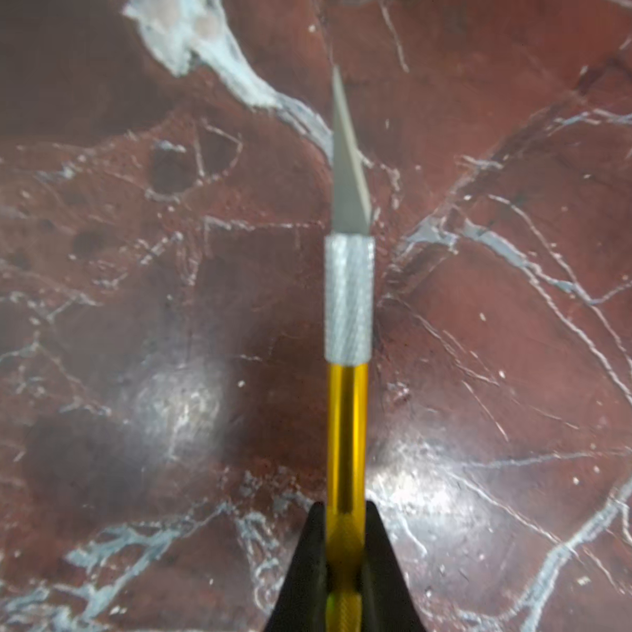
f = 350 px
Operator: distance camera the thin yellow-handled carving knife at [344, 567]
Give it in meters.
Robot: 0.073 m
